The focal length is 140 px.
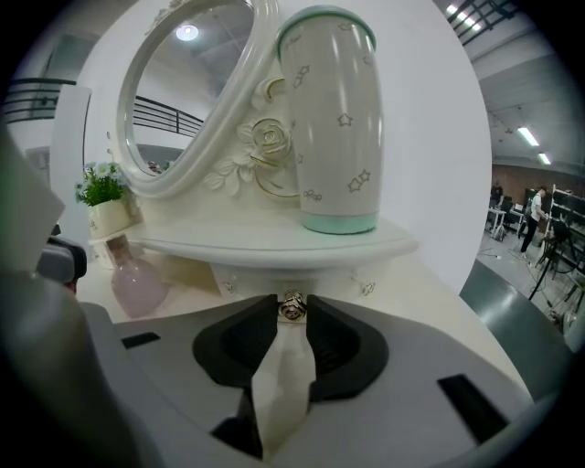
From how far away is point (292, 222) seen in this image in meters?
0.136

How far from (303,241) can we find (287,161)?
130 mm

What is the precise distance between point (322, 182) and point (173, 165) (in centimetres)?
27.1

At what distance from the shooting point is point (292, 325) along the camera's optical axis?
126mm

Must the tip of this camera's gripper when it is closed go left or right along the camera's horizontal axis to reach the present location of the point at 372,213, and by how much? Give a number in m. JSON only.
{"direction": "right", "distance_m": 0.064}

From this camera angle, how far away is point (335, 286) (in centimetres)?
10.6

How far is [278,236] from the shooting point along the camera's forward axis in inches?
4.52

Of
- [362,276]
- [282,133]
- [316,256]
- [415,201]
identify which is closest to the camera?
[316,256]

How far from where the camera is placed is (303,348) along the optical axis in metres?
0.116

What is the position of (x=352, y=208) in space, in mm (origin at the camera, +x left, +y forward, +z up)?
(-39, 86, 14)

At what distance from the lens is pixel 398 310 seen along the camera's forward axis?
0.136m

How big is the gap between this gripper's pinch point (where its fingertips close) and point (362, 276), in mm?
68

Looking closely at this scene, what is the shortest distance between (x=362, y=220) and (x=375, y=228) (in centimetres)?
2.2

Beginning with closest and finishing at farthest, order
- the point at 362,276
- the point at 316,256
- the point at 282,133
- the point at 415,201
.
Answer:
the point at 316,256 → the point at 362,276 → the point at 282,133 → the point at 415,201

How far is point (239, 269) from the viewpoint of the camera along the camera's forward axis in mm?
115

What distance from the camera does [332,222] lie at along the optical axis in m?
0.094

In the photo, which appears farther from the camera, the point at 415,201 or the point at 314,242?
the point at 415,201

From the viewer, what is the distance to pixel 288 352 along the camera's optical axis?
104 millimetres

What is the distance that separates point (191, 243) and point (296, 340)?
140 millimetres

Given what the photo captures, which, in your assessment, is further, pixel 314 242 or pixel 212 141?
pixel 212 141

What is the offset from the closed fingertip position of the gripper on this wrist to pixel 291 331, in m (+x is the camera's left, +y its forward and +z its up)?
(-0.005, 0.018, -0.051)

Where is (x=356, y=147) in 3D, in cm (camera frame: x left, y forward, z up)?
(-3.8, 7.1, 4.9)

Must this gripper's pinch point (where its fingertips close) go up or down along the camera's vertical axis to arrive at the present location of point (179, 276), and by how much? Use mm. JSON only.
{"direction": "down", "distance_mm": 26}

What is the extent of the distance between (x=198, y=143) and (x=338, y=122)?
0.712ft

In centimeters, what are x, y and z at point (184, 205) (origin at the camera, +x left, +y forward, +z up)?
(21.3, 22.9, 5.0)

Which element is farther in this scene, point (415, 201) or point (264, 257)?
point (415, 201)

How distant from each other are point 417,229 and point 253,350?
30.1cm
